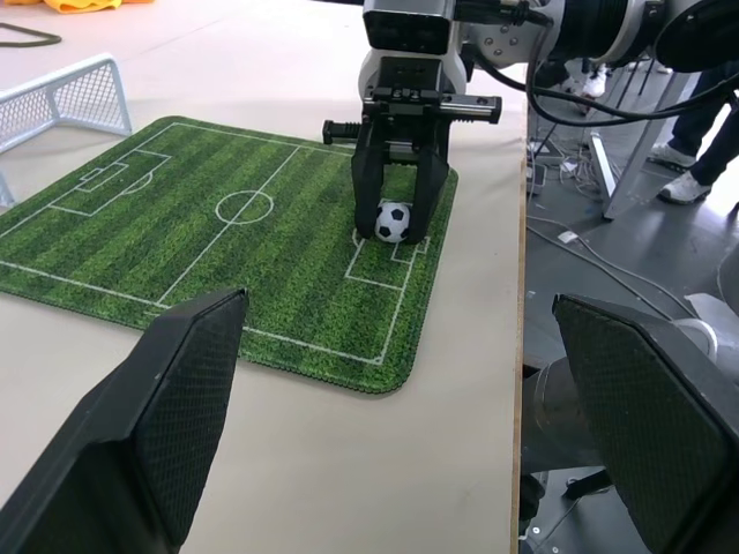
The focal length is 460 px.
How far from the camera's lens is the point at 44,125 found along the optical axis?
33.1cm

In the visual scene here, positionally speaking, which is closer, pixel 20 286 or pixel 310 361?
pixel 310 361

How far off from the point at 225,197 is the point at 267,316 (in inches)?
4.18

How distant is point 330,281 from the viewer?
0.715ft

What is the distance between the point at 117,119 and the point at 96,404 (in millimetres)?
362

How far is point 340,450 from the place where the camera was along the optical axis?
0.504 ft

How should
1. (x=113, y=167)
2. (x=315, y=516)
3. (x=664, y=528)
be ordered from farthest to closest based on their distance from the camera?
(x=113, y=167), (x=315, y=516), (x=664, y=528)

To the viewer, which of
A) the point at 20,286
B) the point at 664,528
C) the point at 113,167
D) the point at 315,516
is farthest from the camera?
the point at 113,167

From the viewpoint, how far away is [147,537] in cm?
6.3

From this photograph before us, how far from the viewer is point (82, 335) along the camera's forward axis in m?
0.19

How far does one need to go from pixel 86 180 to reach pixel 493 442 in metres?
0.27

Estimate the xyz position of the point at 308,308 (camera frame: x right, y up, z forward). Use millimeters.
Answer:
(-26, -13, 202)

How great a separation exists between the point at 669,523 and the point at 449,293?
15.5 centimetres

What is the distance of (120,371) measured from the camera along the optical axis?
66mm

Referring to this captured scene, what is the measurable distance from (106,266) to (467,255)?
0.591 feet

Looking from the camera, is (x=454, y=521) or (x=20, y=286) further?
(x=20, y=286)

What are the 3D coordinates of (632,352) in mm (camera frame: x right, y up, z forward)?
(44, -12, 74)

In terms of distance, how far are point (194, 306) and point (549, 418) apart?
421 mm

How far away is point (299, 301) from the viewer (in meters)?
0.20

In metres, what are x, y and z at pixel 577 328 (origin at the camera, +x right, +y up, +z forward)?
(0.043, -0.010, 0.093)

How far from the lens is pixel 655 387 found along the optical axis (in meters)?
0.07

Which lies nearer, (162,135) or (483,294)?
(483,294)

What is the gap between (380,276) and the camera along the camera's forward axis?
0.22 meters
